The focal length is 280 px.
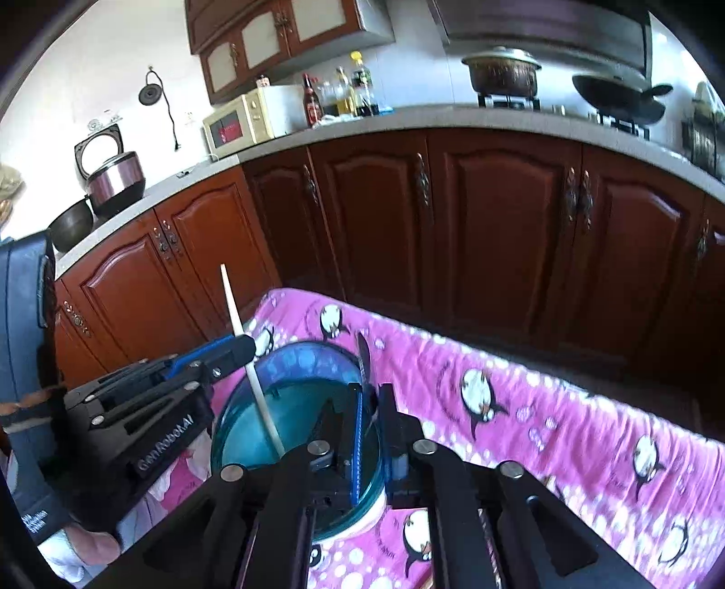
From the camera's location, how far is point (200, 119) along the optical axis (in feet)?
3.576

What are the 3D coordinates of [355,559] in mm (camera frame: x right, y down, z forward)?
(-8, 202, 174)

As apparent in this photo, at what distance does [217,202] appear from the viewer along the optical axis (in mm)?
935

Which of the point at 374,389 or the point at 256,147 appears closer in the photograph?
the point at 374,389

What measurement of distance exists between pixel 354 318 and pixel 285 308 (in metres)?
0.117

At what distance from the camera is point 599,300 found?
23.17 inches

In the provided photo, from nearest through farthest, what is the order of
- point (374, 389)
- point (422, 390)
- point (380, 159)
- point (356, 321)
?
point (374, 389), point (422, 390), point (356, 321), point (380, 159)

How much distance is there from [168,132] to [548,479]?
1.860 metres

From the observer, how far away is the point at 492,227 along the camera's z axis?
26.28 inches

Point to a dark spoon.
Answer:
(363, 356)

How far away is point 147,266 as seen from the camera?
761 mm

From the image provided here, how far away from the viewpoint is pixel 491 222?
661 mm

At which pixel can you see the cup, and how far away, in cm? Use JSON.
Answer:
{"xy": [254, 426], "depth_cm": 18.0}

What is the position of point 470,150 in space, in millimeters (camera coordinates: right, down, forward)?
(258, -422, 559)

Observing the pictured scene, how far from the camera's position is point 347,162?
0.754 metres

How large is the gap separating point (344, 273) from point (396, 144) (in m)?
0.560

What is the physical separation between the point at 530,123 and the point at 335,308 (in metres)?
0.589

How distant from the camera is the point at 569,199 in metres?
0.494

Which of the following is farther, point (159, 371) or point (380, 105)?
point (380, 105)
